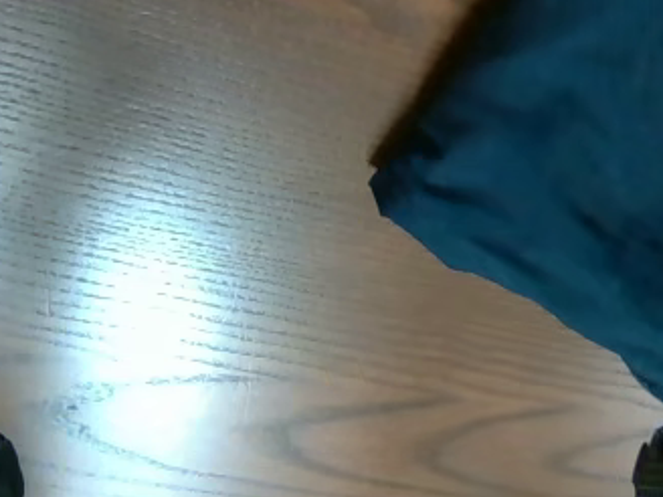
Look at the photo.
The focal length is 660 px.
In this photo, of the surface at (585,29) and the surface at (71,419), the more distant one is the surface at (71,419).
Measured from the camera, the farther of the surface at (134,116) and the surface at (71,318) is the surface at (71,318).
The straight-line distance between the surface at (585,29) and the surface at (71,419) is 12 inches.
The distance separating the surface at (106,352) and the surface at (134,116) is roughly 5 inches.
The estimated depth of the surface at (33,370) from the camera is 12 inches.
